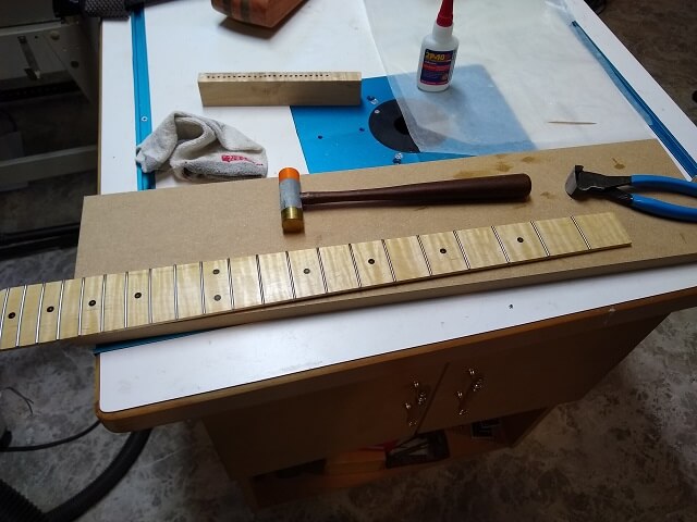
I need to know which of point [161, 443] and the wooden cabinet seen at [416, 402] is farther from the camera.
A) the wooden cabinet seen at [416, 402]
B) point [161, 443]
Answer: B
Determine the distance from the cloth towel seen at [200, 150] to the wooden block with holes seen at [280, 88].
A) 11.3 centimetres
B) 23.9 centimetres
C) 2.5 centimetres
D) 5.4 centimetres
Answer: A
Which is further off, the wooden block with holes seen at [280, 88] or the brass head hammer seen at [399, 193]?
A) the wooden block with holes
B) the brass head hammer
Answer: A
